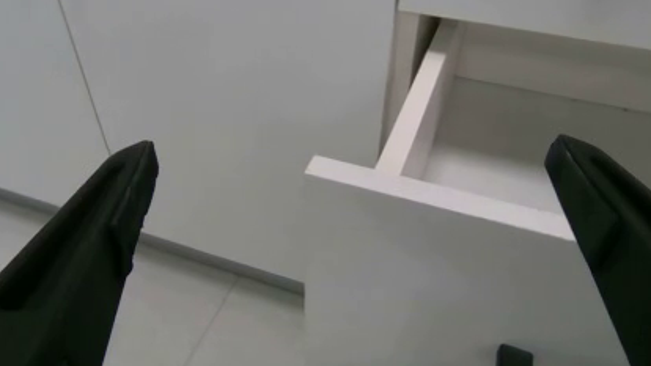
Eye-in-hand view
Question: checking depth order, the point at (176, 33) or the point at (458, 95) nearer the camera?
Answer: point at (176, 33)

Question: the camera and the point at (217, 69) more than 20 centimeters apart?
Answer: Yes

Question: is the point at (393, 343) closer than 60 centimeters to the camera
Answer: Yes

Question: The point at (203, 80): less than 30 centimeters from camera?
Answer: No

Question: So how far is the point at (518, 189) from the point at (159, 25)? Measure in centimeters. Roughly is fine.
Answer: 41

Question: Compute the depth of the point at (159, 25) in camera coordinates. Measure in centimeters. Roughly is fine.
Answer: 53

